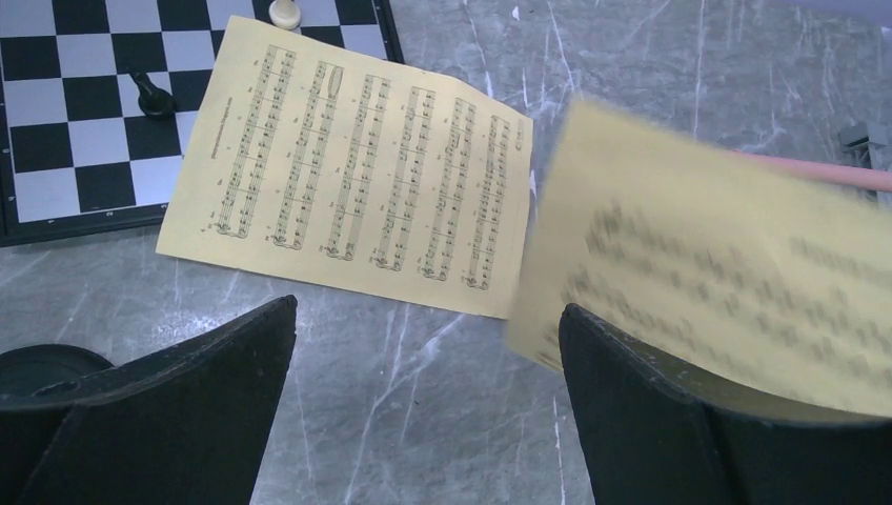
### Tell me the along-axis distance from the gripper's tips to the board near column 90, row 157. Tell me briefly.
The board is 7.1 inches ahead.

### Determine if the board is positioned left of the end effector.
Yes

### Please estimate the fingertips' distance from the page near column 355, row 179. Tell me briefly.
I estimate 10.1 inches.

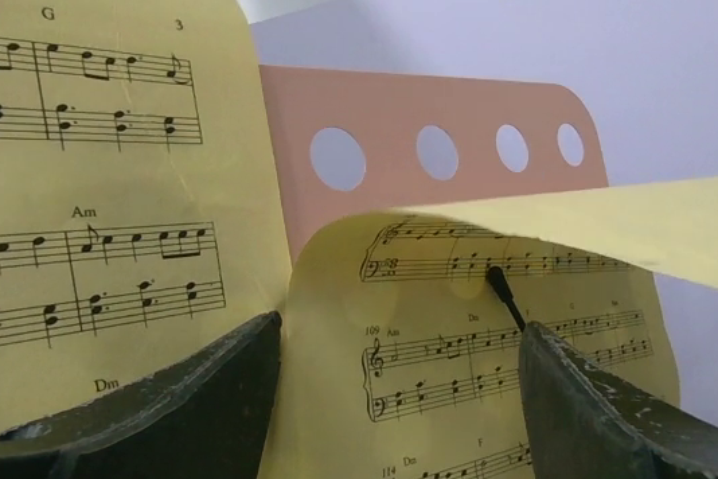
### Determine if the page near column 69, row 232 is positioned left of the end effector.
Yes

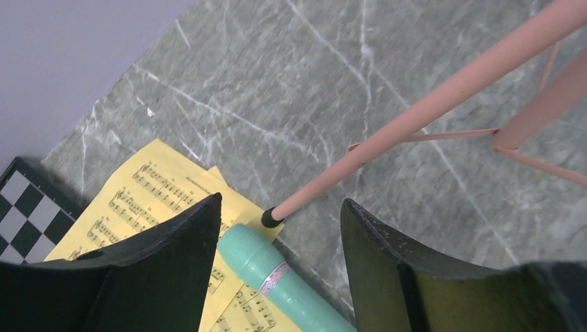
### Determine if the pink leg near column 561, row 17 is positioned left of the end effector.
No

